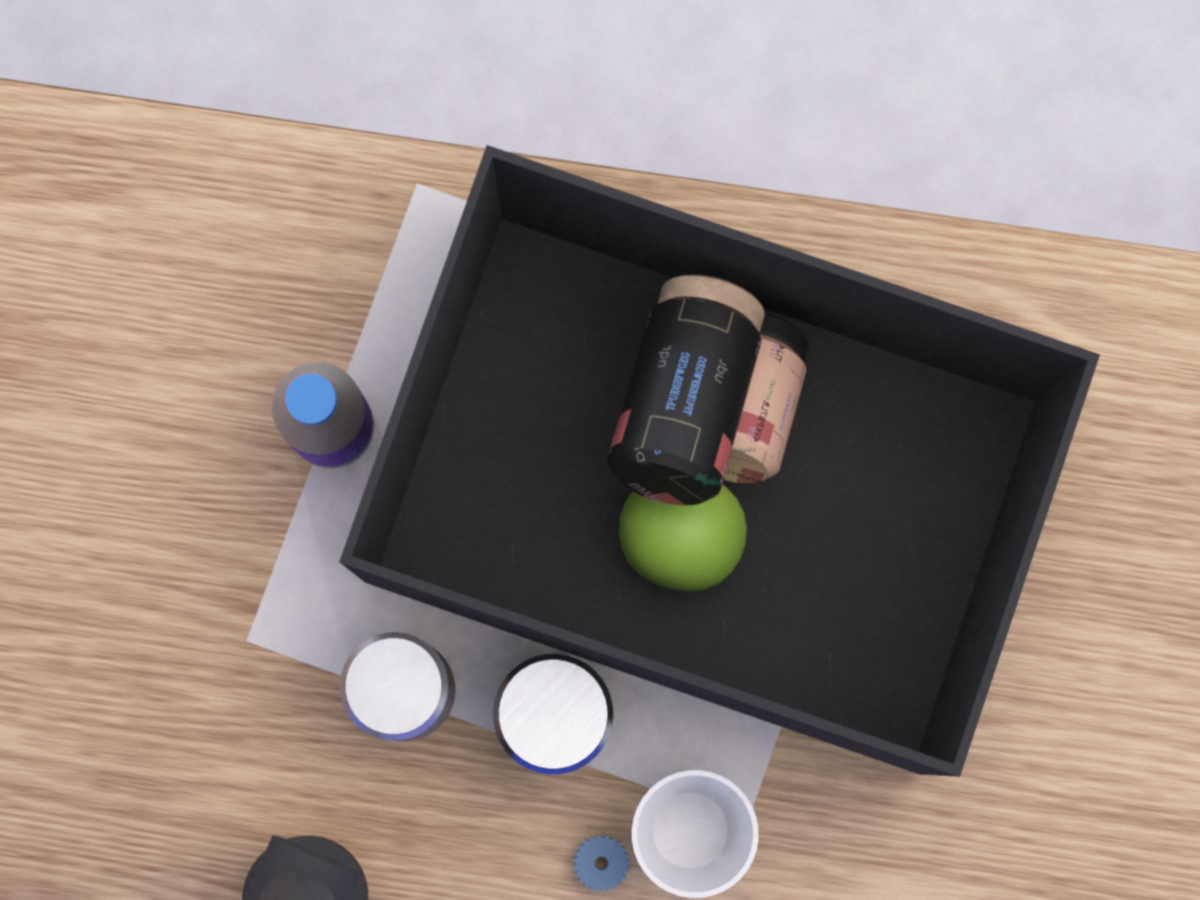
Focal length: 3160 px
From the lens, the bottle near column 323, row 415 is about 6.3 feet away.
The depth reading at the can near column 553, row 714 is 6.4 feet.
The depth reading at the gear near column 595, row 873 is 6.6 feet.
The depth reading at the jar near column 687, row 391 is 6.2 feet.
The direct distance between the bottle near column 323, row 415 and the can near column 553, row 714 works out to 0.8 feet.
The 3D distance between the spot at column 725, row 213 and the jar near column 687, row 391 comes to 0.7 feet.
